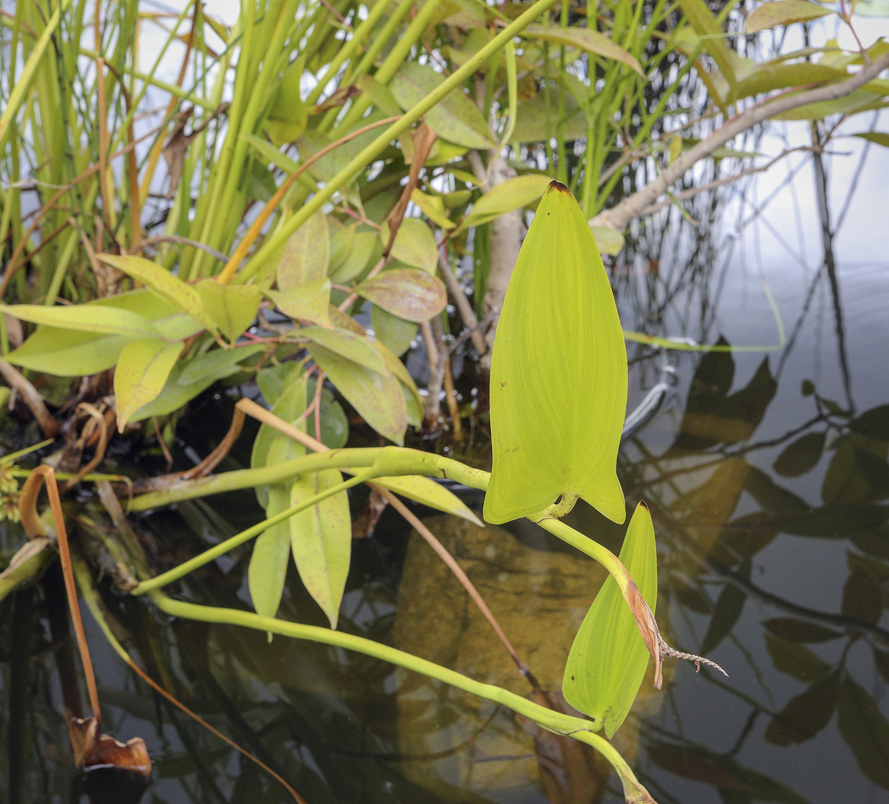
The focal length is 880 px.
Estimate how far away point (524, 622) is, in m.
0.507
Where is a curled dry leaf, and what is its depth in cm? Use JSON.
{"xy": [106, 749], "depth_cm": 40.6}
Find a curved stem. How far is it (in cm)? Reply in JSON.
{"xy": [418, 667], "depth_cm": 39.3}
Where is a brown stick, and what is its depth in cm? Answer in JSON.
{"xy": [65, 557], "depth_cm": 41.8}
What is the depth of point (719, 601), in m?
0.511
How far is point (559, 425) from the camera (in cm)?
27.6
